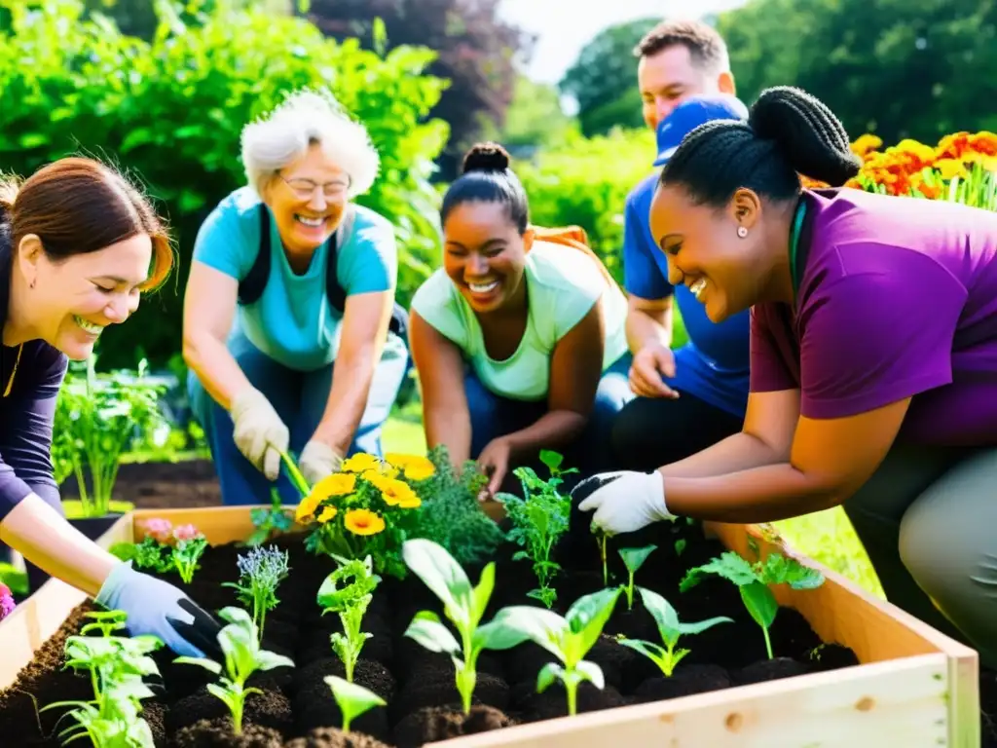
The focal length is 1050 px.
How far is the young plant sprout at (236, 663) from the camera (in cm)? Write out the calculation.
Opposite edges: (175, 661), (242, 733)
Physical size ≈ 14.1 cm
Size in pixels = sqrt((242 - 175)^2 + (733 - 661)^2) = 98 px
Distance from the camera = focal length * physical size / size in pixels = 1050 * 14.1 / 98 = 151.1 cm
